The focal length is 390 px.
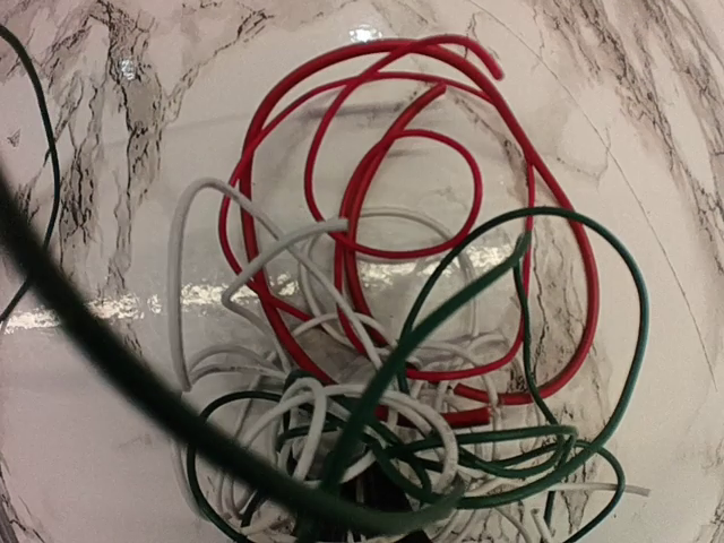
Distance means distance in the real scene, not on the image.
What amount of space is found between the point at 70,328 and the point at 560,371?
14.9cm

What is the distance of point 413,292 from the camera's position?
102 mm

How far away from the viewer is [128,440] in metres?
0.095

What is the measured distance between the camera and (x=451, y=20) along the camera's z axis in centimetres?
10.9

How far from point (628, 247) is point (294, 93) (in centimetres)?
11.7

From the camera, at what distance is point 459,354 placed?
0.335 feet

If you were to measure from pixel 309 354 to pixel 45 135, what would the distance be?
11.4 centimetres

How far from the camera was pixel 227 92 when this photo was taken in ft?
0.336

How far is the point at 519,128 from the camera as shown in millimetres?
107

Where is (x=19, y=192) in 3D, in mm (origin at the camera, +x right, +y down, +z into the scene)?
(-112, -25, 96)

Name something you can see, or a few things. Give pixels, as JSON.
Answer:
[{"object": "blurred dark strand", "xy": [101, 338]}]

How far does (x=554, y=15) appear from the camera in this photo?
4.42 inches

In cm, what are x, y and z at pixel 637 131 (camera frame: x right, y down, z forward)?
(10.5, -5.0, 11.1)

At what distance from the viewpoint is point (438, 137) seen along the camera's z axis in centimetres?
10.5

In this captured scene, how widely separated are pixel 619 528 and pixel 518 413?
80 mm
